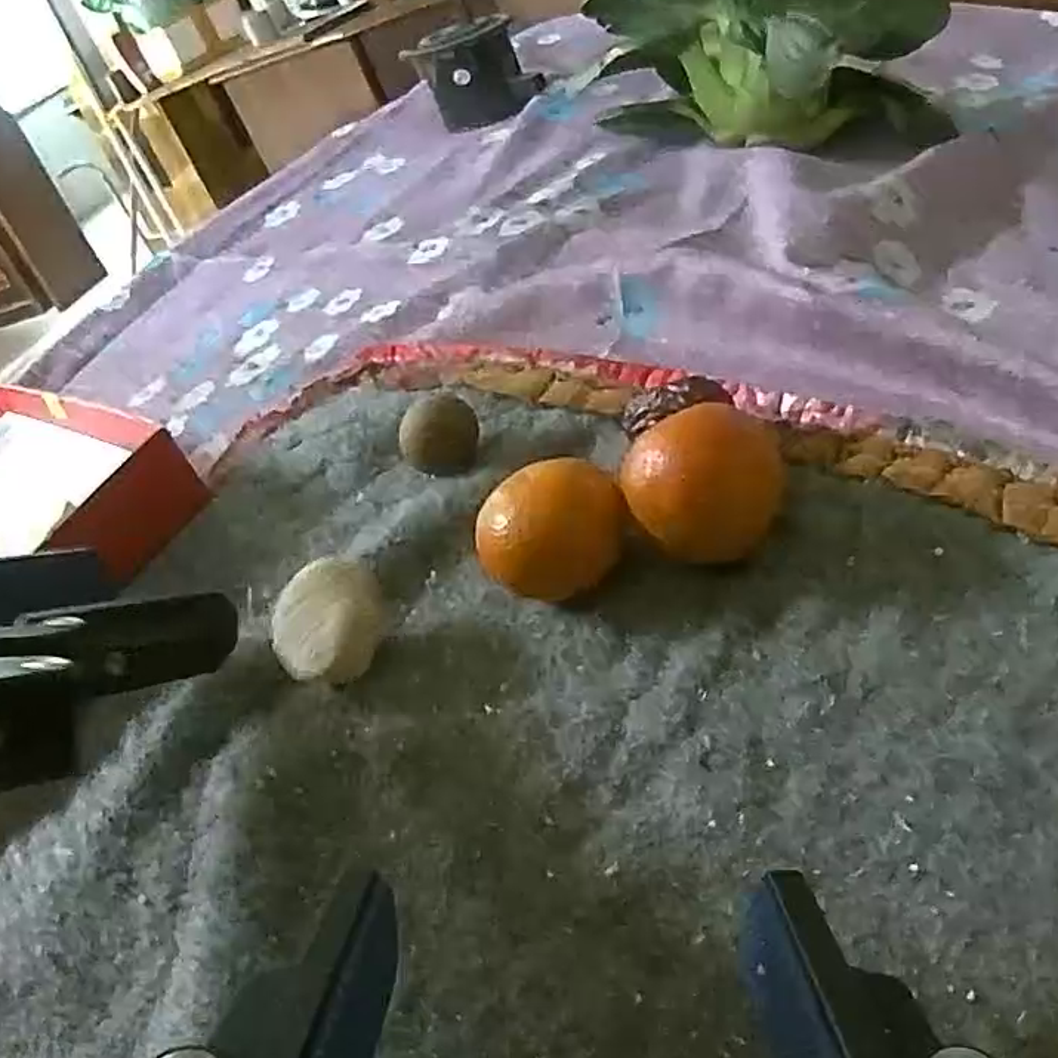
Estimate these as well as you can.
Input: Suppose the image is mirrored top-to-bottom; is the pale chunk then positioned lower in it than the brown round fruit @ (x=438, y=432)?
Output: No.
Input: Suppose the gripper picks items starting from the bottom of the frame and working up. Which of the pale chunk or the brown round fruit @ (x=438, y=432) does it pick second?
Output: The brown round fruit.
